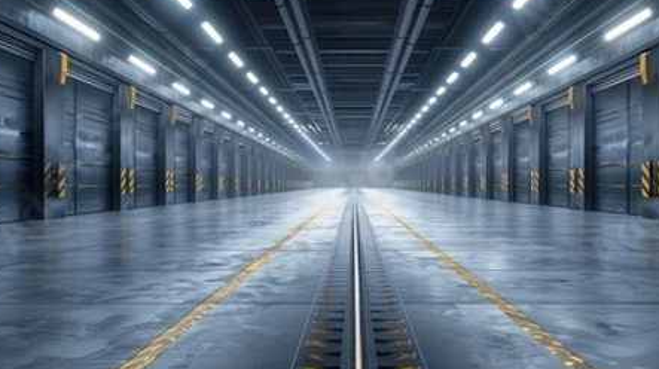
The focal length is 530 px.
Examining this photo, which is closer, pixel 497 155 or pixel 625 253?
pixel 625 253

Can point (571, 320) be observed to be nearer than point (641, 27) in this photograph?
Yes

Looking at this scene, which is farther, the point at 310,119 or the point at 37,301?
the point at 310,119

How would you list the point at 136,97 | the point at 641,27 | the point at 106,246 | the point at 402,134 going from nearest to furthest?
the point at 106,246
the point at 641,27
the point at 136,97
the point at 402,134

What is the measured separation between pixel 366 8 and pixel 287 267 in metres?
11.6

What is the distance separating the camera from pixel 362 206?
84.1 feet

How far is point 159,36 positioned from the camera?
18.6 metres

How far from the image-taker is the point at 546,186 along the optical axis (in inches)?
956

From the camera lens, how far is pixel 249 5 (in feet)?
53.3

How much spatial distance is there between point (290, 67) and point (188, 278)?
65.1 ft

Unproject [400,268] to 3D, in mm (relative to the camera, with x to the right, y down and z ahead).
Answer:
(932, 1091, 6925)

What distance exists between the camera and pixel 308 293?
5.37 metres

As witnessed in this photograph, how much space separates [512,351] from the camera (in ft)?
11.3

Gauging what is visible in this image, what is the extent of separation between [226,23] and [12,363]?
15.1 m

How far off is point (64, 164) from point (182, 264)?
10976 mm

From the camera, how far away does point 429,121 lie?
41005 millimetres

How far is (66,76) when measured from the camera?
632 inches

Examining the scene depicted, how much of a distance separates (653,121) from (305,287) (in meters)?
13.5

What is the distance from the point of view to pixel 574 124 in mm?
20241

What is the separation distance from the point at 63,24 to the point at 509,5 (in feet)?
41.0

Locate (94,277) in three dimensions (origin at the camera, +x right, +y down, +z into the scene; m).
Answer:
(-2.69, 1.07, 6.27)

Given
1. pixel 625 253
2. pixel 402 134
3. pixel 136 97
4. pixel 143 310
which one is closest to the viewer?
pixel 143 310

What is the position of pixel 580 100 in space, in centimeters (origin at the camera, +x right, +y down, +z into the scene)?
(943, -315, 1964)
